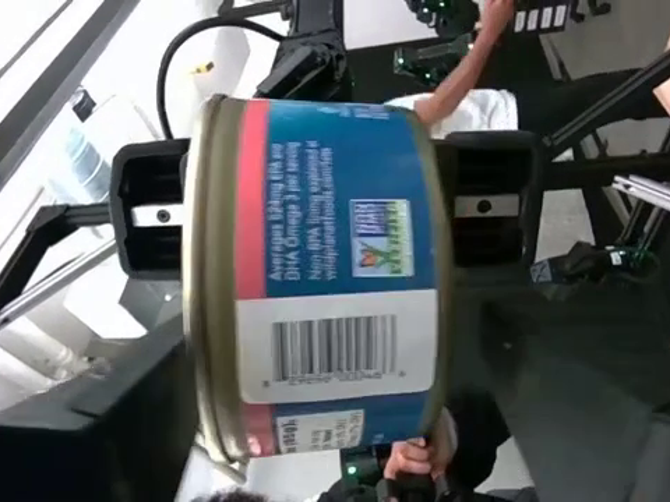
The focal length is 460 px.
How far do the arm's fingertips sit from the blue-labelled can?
Roughly 1.0 inches.
